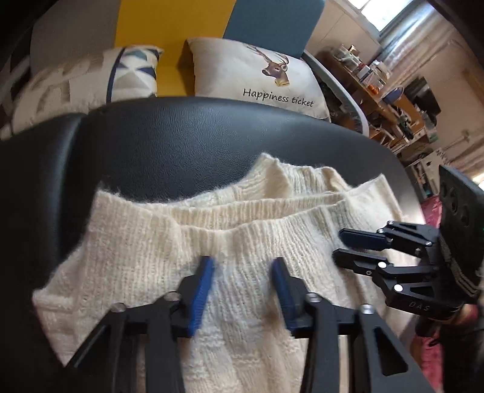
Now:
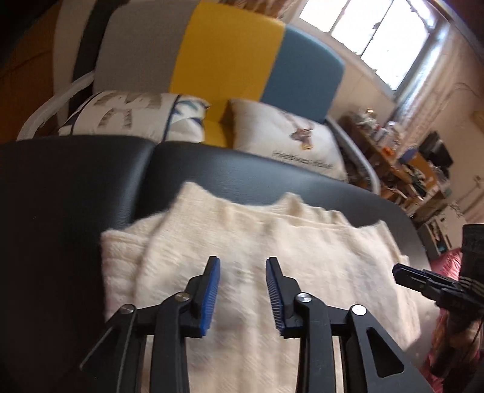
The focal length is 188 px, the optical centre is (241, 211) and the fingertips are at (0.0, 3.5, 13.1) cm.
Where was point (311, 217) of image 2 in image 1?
[299, 184]
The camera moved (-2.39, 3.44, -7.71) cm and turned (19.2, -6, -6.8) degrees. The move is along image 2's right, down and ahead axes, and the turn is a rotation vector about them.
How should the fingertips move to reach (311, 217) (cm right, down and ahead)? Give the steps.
In image 1: (299, 184)
Lens distortion: small
With the camera's turn undone = (299, 184) rotated by (-19.2, 6, 6.8) degrees = (322, 257)
Disparity in y = 257 − 217 = 40 px
Pixels from centre = 257 − 211 = 46 px
Depth = (focal length × move down − pixels from centre × move ahead) ÷ disparity = (188 × 3.44 − 46 × (-7.71)) ÷ 40 = (646.72 − (-354.66)) ÷ 40 = 1001.38 ÷ 40 = 25.0 cm
Right of the camera ≈ 9.7 cm
Down from the camera ≈ 0.8 cm
Offset = (right, down, depth) − fingertips = (9.7, 0.8, 25.0) − (0.0, 3.5, 13.1) = (9.7, -2.7, 11.9) cm
Is that point where the fingertips would close? no
